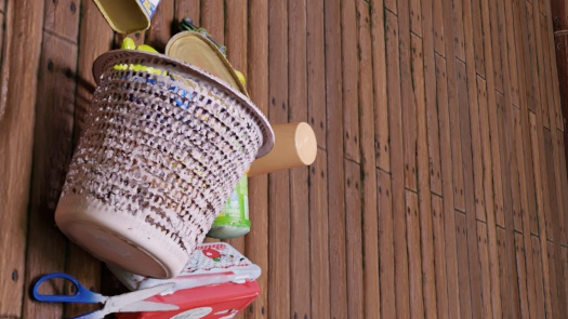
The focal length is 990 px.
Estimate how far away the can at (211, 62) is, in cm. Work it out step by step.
Edges: (165, 43), (246, 86)
True size across the view ≈ 11.9 cm
Apparent size = √((246 − 165)² + (86 − 43)²) = 92 px
Distance from the camera = focal length × true size ÷ apparent size = 990 × 11.9 ÷ 92 = 128.1 cm
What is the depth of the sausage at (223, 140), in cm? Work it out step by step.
Edges: (224, 110), (224, 174)
True size across the view ≈ 7.9 cm
Apparent size = 174 − 110 = 64 px
Distance from the camera = focal length × true size ÷ apparent size = 990 × 7.9 ÷ 64 = 122.2 cm
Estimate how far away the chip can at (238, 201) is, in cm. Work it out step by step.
Edges: (242, 74), (216, 238)
True size across the view ≈ 22.1 cm
Apparent size = √((242 − 216)² + (238 − 74)²) = 166 px
Distance from the camera = focal length × true size ÷ apparent size = 990 × 22.1 ÷ 166 = 131.8 cm
